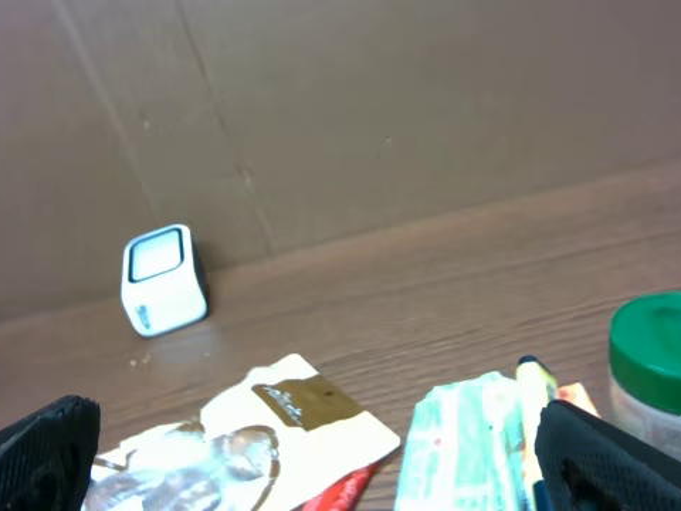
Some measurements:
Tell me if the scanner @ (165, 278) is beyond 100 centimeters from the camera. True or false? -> false
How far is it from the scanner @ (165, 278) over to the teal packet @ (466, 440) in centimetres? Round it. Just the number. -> 39
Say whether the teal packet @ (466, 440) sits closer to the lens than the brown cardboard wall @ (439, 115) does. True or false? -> true
